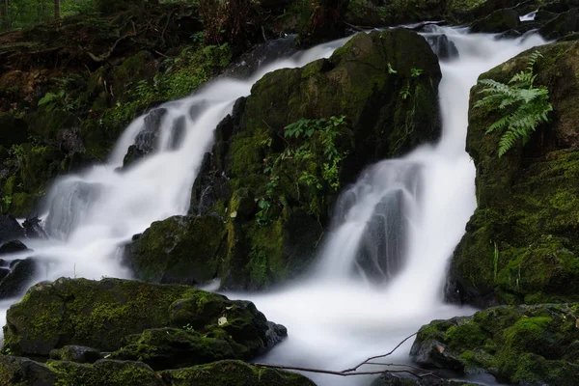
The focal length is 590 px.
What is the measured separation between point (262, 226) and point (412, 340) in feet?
10.1

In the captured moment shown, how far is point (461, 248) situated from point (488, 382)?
7.69 ft

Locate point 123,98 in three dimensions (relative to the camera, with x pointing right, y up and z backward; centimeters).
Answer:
(-407, 230, -1445)

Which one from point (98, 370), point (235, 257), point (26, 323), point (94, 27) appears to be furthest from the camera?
point (94, 27)

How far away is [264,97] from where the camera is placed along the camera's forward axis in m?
9.71

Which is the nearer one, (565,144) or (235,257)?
(565,144)

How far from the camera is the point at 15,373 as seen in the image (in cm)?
372

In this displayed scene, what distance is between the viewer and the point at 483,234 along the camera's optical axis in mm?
6074

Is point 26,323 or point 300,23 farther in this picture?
point 300,23

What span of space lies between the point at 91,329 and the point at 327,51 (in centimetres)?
875

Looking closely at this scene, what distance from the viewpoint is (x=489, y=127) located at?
630 cm

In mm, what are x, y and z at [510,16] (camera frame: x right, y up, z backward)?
(4627, 3696, -12391)

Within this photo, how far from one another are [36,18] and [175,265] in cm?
1984

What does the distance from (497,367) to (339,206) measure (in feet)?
13.1

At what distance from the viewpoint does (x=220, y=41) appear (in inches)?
586

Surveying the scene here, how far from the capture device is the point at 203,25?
16.1 m

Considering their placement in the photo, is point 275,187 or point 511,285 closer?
point 511,285

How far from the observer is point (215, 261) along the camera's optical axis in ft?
25.6

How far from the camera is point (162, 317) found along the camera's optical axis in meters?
5.02

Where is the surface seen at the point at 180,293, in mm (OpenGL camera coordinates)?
(-972, -903, -5289)

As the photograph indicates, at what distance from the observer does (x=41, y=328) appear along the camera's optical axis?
502 centimetres

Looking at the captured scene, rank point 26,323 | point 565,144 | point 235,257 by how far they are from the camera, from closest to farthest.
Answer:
point 26,323 < point 565,144 < point 235,257

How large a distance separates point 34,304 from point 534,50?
5906mm
